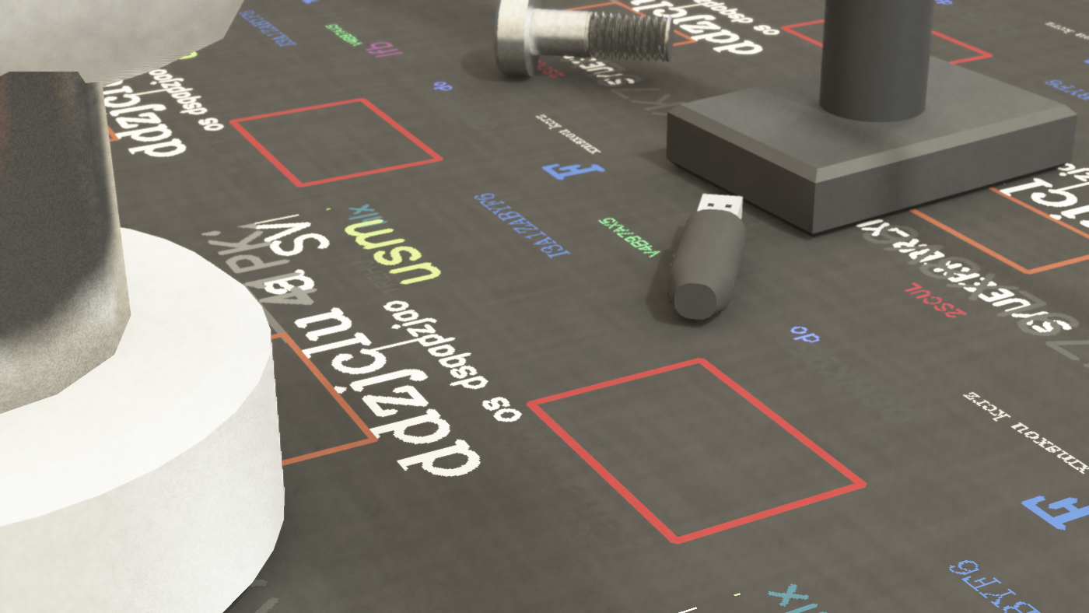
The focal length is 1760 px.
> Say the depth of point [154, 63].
~9.4 inches
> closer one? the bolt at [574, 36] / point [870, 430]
Point [870, 430]
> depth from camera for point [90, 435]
~8.6 inches
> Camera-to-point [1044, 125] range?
~15.0 inches
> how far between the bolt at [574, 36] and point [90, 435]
~9.8 inches
